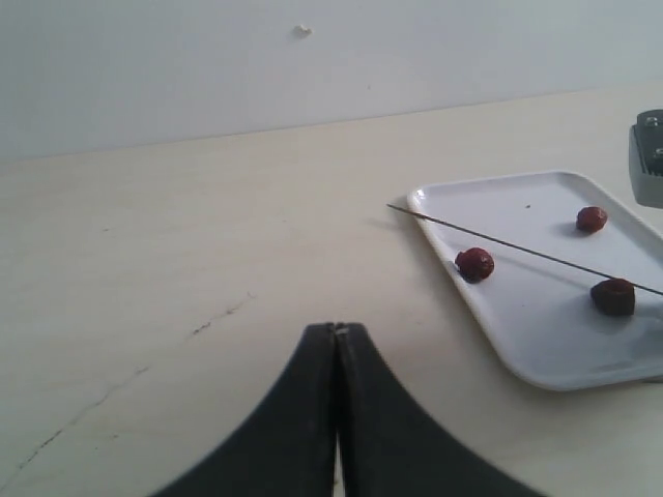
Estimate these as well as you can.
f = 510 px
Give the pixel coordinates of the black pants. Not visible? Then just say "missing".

missing

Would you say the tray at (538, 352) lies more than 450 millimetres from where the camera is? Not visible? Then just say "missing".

no

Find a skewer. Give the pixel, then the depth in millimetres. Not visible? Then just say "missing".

(498, 241), 455 millimetres

